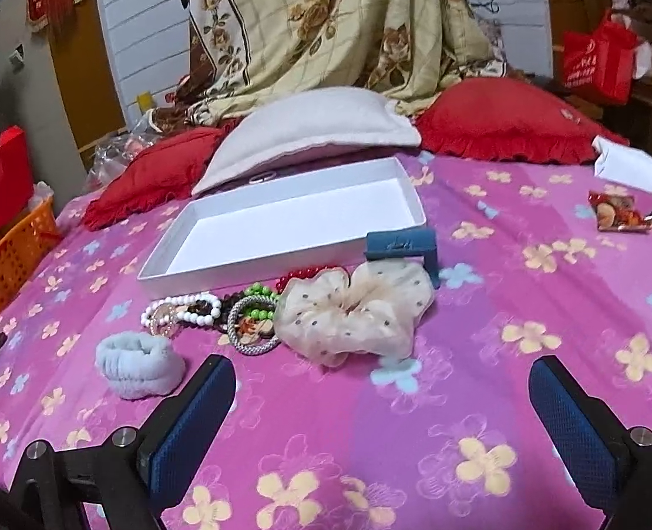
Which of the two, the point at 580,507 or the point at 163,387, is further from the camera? the point at 163,387
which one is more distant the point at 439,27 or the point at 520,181 the point at 439,27
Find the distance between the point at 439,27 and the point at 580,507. 121.3cm
